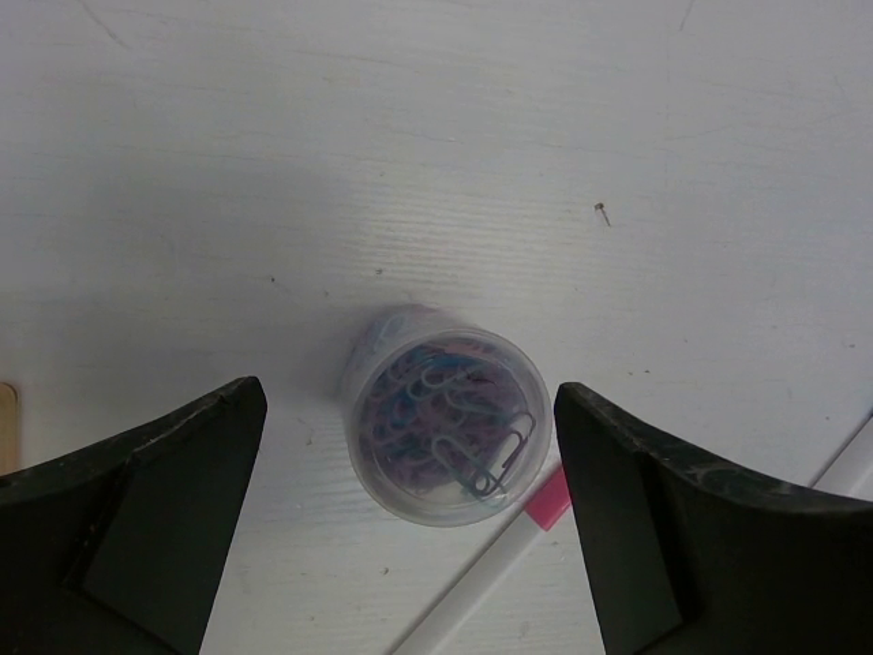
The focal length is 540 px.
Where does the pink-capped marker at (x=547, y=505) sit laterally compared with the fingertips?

right by 0.05 metres

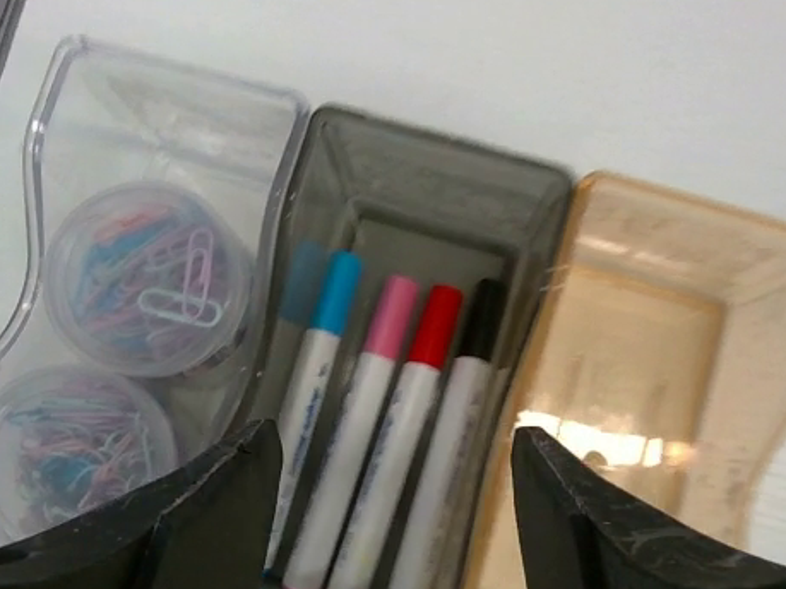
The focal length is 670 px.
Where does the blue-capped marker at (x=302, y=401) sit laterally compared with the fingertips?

left by 0.04 metres

